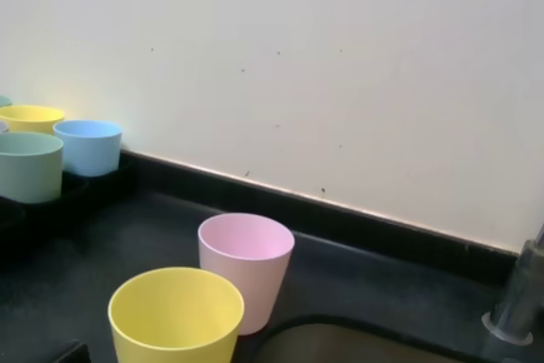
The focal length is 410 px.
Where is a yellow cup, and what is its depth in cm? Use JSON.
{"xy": [175, 307], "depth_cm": 28.3}
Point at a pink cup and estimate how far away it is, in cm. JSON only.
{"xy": [245, 239], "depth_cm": 36.0}
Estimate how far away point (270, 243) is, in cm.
35.7
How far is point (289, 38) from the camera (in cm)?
45.1
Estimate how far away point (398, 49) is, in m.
0.428
